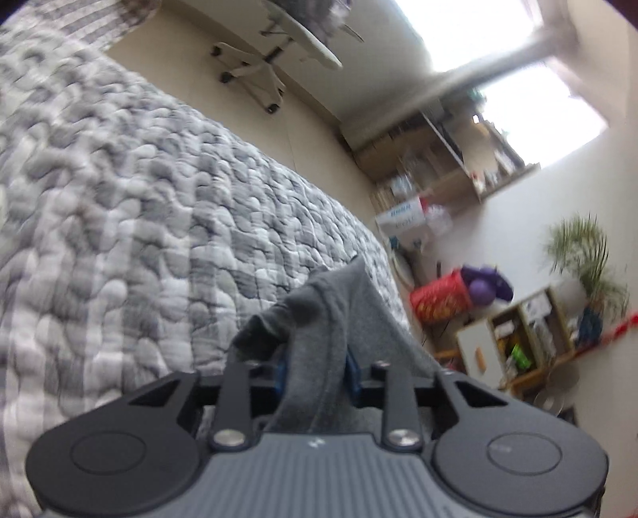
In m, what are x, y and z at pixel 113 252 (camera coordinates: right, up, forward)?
(-0.098, 0.014, 0.120)

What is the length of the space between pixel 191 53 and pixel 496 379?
2.270 meters

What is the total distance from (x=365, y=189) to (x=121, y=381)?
2.212 metres

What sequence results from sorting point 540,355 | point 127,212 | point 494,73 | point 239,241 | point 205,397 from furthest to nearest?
1. point 494,73
2. point 540,355
3. point 239,241
4. point 127,212
5. point 205,397

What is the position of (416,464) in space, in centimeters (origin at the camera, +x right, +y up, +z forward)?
(2.1, -3.8, 5.1)

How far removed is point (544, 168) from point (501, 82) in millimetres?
982

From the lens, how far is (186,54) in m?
1.028

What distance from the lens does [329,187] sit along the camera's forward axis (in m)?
1.598

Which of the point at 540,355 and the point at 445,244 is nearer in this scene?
the point at 540,355

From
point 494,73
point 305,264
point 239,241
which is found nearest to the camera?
point 239,241

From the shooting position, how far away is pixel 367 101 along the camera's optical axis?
211.6 cm

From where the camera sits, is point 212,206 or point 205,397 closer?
point 205,397

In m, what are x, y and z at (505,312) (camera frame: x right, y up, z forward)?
(1.032, -0.167, 1.382)

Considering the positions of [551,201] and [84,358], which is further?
[551,201]

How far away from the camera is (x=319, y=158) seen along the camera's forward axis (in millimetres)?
1682

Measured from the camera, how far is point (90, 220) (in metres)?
0.116

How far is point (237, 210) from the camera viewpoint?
213 millimetres

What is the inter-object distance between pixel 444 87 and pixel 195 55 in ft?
5.822

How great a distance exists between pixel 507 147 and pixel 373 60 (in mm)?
1217

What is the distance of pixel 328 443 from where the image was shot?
0.060 metres

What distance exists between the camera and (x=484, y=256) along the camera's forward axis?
1687 millimetres

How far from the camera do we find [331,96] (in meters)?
2.029

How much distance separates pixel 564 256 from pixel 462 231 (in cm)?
78.0
